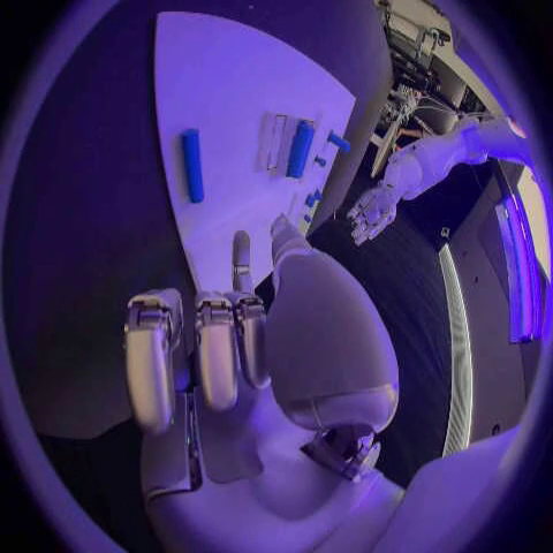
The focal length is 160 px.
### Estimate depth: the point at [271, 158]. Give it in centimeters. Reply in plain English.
The z-distance from the camera to the point at [271, 158] is 17.3 centimeters.

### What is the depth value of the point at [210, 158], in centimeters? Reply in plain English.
In this image, the depth of the point at [210, 158] is roughly 12.1 centimeters.

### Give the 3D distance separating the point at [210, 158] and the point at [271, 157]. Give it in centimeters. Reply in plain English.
A straight line from the point at [210, 158] to the point at [271, 157] would be 8.2 centimeters long.

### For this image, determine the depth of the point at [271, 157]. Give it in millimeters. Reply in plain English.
From the viewpoint of this photo, the point at [271, 157] is 172 millimeters away.

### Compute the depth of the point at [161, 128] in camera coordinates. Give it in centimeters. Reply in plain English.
From where the picture was taken, the point at [161, 128] is about 7.4 centimeters away.

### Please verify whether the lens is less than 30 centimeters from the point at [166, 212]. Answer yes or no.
Yes

